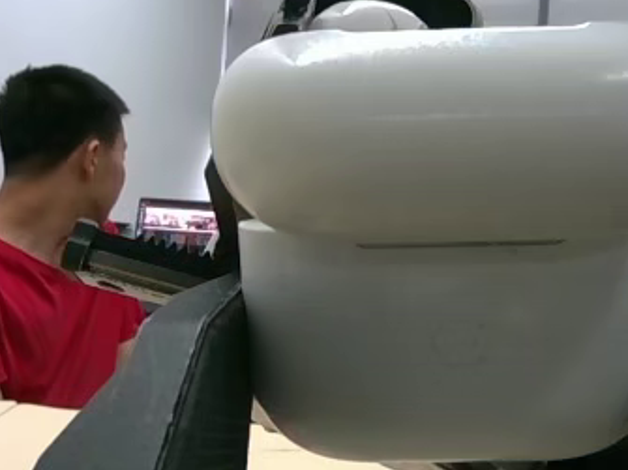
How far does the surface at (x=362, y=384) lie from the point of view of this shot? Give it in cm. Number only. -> 8.7
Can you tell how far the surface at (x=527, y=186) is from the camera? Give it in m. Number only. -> 0.073
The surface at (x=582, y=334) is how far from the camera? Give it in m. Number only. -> 0.083
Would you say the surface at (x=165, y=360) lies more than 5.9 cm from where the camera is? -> Yes.
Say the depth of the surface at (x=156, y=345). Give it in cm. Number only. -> 7.9
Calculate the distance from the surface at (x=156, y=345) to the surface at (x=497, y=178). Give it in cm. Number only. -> 3.9
